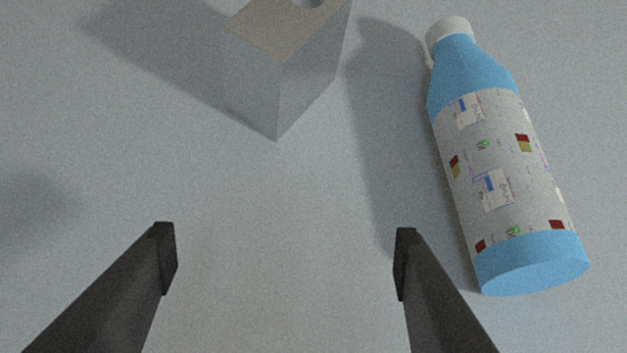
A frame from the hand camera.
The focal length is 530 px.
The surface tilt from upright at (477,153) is 45°.
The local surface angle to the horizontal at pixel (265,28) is 0°.
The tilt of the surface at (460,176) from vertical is 15°.
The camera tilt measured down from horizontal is 59°.
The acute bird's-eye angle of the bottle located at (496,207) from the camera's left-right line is 82°.
